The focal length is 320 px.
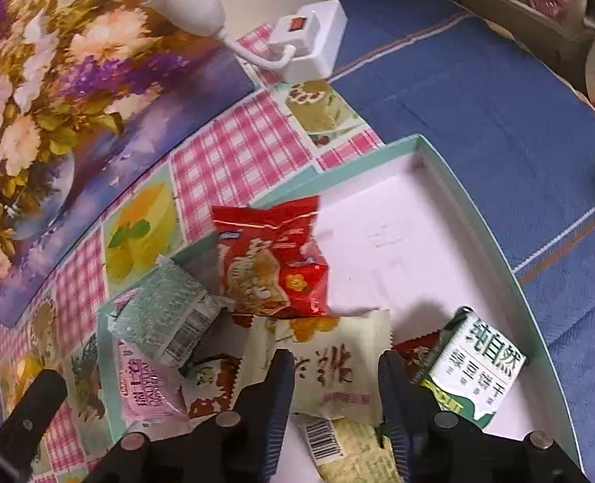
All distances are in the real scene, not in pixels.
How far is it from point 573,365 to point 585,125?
0.179 metres

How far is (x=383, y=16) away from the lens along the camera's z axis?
11.16 inches

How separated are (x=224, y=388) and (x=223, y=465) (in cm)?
11.6

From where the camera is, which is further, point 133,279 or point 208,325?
point 133,279

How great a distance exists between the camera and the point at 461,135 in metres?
0.197

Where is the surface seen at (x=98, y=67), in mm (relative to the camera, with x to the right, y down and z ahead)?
(-195, -171, 234)

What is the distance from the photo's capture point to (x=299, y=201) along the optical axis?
0.524 ft

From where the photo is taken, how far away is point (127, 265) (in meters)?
0.286

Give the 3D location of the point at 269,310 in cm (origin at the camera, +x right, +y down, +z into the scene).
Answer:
(-1.5, 3.7, 17.2)

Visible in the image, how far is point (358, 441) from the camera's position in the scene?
0.134m

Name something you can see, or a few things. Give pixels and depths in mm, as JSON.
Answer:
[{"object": "grey-green speckled packet", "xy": [158, 324], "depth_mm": 176}, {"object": "red crinkled snack bag", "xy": [268, 266], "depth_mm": 163}, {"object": "white-and-green carton-printed packet", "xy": [474, 376], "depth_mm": 114}]

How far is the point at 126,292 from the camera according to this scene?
229 millimetres

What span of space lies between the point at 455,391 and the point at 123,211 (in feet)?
1.145

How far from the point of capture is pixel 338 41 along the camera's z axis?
0.281 m

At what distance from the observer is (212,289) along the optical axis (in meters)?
0.227

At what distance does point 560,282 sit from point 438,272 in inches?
3.03

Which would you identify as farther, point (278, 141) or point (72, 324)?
point (72, 324)

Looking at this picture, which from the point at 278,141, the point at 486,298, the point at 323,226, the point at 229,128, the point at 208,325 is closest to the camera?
the point at 486,298
